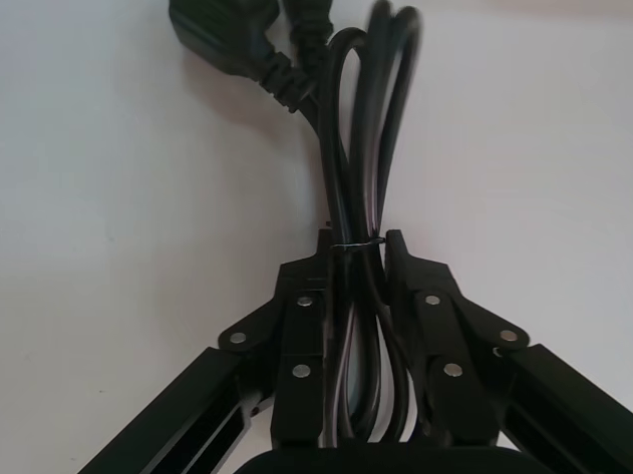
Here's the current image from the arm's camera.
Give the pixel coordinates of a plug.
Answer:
(216, 37)
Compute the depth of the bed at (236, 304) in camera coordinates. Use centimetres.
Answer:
not visible
